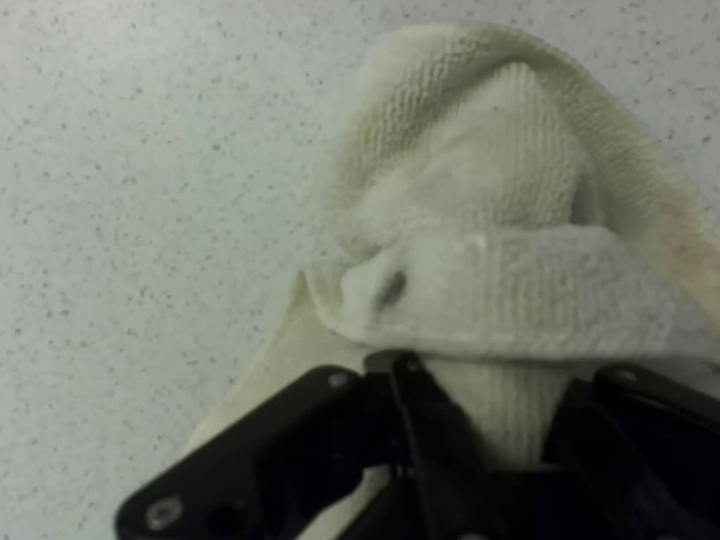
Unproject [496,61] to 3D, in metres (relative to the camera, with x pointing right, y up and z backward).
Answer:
(0.035, 0.054, -0.143)

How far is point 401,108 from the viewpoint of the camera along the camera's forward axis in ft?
0.479

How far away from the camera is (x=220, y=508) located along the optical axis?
8.3 centimetres

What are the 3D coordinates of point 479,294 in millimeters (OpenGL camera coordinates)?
(26, -5, -123)

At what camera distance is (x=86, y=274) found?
0.196m

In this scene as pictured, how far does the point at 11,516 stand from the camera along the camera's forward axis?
0.206 m

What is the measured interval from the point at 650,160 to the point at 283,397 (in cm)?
12.3

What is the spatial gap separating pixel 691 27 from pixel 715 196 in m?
0.051

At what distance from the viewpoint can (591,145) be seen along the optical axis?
0.157m

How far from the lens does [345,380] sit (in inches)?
4.65

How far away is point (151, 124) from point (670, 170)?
0.166 meters

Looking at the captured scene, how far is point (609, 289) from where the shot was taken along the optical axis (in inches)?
4.96

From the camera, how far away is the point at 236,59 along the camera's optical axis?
0.607 feet

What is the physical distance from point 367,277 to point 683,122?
0.354 feet

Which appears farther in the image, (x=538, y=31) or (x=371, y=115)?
(x=538, y=31)

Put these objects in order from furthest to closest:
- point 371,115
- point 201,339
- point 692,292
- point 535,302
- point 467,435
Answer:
point 201,339 → point 692,292 → point 371,115 → point 535,302 → point 467,435

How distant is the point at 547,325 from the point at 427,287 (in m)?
0.027

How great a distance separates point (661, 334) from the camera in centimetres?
12.9

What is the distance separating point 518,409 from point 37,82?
195mm

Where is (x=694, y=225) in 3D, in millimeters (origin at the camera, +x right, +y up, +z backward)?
(96, 13, -164)

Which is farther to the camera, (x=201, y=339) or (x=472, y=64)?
(x=201, y=339)

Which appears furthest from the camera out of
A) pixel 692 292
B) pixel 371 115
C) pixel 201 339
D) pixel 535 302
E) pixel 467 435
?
pixel 201 339

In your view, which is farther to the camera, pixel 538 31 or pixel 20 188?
pixel 20 188
